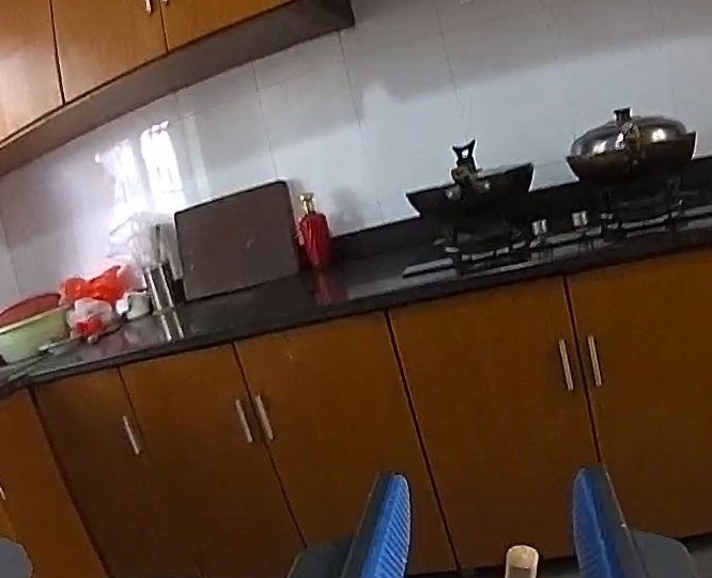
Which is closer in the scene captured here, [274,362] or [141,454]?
[274,362]

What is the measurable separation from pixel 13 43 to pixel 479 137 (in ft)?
5.11

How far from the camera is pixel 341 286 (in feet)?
5.36

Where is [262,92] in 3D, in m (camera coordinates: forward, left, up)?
(2.040, 0.314, 0.622)

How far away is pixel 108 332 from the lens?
6.891ft

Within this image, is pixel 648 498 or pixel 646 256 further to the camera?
pixel 648 498

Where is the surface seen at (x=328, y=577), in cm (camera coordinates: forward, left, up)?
(9.1, 0.5, -4.2)

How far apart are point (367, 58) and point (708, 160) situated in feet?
3.43

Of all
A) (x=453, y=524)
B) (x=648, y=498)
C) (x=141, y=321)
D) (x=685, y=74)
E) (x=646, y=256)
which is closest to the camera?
(x=646, y=256)

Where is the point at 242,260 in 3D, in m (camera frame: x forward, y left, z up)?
(2.080, 0.363, 0.092)

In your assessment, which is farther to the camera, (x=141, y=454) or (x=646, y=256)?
(x=141, y=454)

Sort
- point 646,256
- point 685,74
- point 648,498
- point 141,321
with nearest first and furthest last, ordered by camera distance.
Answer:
point 646,256 < point 648,498 < point 685,74 < point 141,321

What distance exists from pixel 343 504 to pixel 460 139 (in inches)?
41.78

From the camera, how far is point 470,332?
137.3 centimetres

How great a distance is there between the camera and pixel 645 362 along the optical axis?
4.170ft

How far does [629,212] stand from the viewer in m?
1.42

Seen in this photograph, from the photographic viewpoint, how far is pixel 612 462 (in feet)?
4.39

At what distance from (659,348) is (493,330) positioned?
0.35 meters

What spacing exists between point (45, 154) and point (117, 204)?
0.44 meters

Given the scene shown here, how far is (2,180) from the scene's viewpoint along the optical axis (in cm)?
248.4

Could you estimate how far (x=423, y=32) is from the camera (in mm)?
1844

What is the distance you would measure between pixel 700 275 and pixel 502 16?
989 millimetres

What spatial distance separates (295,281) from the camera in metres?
1.92
